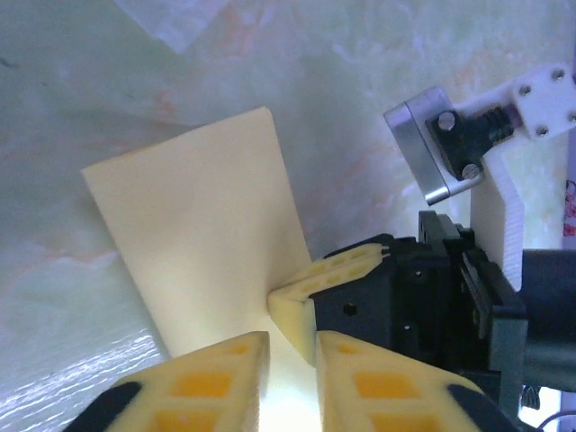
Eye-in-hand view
Depth to the paper at 198,233, please.

~15.6 cm

What's the straight distance from the surface at 159,328 over to the paper at 198,233?

~4.3 cm

Checking: how far is the surface at 129,366 from my camera right now?

~14.3 cm

